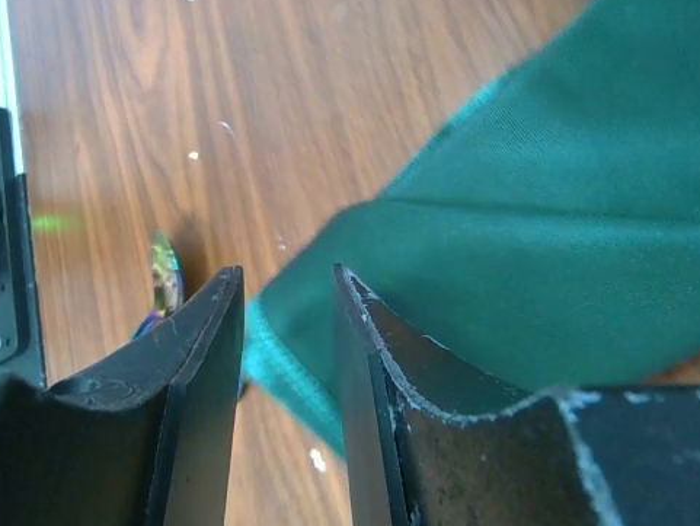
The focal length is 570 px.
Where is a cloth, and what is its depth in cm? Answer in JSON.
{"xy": [559, 236], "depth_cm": 13.3}
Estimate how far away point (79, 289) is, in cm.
36.1
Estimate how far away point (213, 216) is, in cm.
27.2
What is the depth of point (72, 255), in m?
0.370
